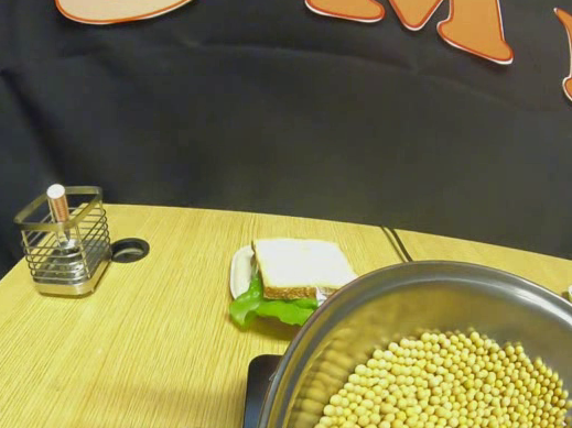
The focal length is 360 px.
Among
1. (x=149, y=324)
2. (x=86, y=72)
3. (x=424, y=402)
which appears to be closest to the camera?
(x=424, y=402)

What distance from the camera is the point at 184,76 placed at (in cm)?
47.1

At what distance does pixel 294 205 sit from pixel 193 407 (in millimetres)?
413

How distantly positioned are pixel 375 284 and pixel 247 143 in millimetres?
394

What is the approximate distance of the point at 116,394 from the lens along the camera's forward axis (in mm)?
252

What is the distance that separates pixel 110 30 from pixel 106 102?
0.139 metres

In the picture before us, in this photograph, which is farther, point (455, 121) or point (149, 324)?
point (455, 121)

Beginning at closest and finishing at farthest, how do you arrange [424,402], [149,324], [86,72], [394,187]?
1. [424,402]
2. [149,324]
3. [86,72]
4. [394,187]

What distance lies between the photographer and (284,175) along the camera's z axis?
0.566 metres

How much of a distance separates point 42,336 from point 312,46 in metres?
0.546

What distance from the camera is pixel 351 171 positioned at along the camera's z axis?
0.561 m

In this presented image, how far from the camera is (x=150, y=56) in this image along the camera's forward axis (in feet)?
1.476

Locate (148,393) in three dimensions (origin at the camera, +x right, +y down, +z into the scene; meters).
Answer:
(-0.121, 0.184, 0.263)

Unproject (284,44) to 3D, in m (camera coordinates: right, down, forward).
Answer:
(0.014, -0.276, 0.453)

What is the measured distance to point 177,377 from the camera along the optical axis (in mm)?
287

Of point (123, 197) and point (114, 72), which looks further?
point (123, 197)

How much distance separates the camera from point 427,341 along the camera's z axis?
212 millimetres

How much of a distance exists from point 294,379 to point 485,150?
0.571m

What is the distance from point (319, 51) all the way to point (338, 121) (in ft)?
0.406

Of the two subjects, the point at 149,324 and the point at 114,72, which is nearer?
the point at 149,324

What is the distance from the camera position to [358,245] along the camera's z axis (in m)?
0.573

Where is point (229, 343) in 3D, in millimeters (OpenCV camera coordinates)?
(-56, 153, 340)

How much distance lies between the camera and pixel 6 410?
19.4 centimetres
